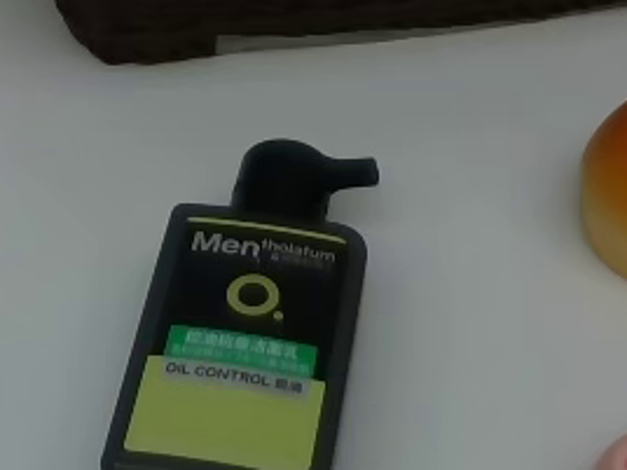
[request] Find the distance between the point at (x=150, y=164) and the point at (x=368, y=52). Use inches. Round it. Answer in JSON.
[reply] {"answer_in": 4}
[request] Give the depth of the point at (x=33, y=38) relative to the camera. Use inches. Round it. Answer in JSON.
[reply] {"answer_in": 22}
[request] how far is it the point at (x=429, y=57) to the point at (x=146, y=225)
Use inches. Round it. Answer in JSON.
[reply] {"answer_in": 5}
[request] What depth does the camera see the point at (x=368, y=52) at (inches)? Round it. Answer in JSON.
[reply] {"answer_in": 22}
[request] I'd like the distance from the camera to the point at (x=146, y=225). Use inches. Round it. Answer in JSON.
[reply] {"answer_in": 19}
